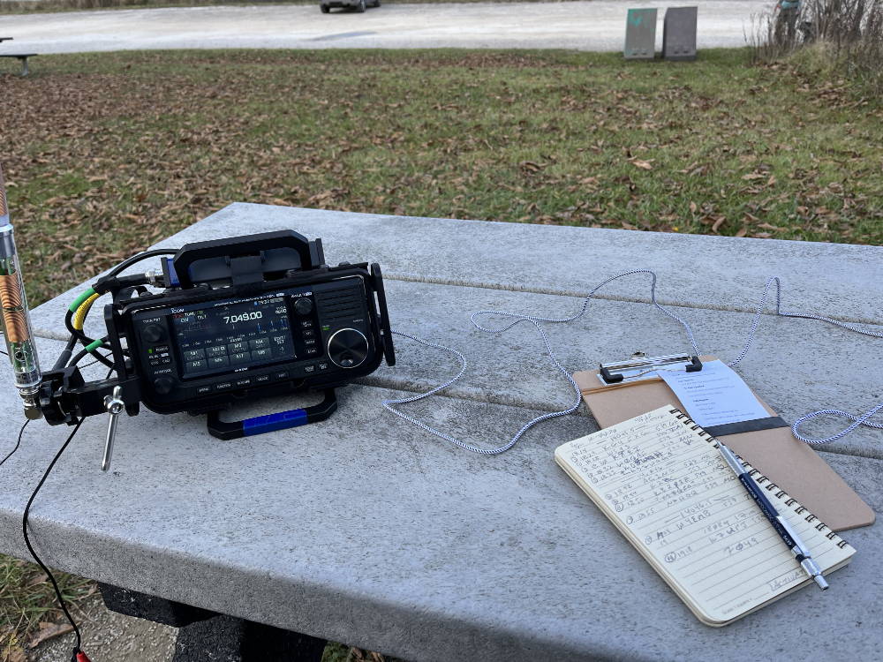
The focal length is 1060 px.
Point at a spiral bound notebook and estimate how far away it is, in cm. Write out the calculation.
Pixel: (695, 514)
Endpoints: (584, 437), (835, 588)
Size in the image = sqrt((835 - 584)**2 + (588 - 437)**2) = 293 px
Physical size ~ 18.6 cm
Depth = focal length * physical size / size in the image = 1060 * 18.6 / 293 = 67.3 cm
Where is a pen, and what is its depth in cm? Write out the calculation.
Pixel: (775, 519)
Endpoints: (717, 440), (826, 588)
Size in the image = sqrt((826 - 717)**2 + (588 - 440)**2) = 184 px
Physical size ~ 11.4 cm
Depth = focal length * physical size / size in the image = 1060 * 11.4 / 184 = 65.7 cm
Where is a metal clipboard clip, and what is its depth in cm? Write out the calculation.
Pixel: (645, 367)
Endpoints: (599, 373), (701, 361)
Size in the image = sqrt((701 - 599)**2 + (373 - 361)**2) = 103 px
Physical size ~ 8.1 cm
Depth = focal length * physical size / size in the image = 1060 * 8.1 / 103 = 83.4 cm
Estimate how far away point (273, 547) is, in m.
0.67
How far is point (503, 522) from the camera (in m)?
0.69
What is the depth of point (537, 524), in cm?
68.5
